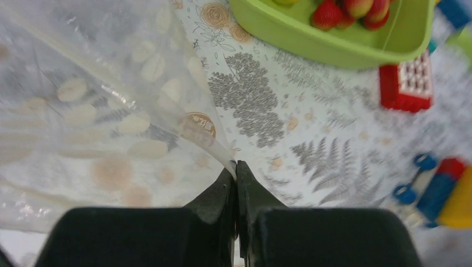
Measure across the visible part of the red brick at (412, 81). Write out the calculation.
Physical span ~ 7.3 cm
Edges: (379, 84), (431, 80)
Span in pixels = sqrt((431 - 379)**2 + (84 - 80)**2) = 52 px
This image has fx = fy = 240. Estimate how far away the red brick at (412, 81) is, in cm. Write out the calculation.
Distance from the camera = focal length * physical span / span in pixels = 240 * 7.3 / 52 = 33.7 cm
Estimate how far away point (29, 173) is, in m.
0.240
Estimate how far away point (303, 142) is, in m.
0.320
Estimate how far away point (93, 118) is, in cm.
26.4
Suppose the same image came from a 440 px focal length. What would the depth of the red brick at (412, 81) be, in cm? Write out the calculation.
Distance from the camera = focal length * physical span / span in pixels = 440 * 7.3 / 52 = 61.8 cm
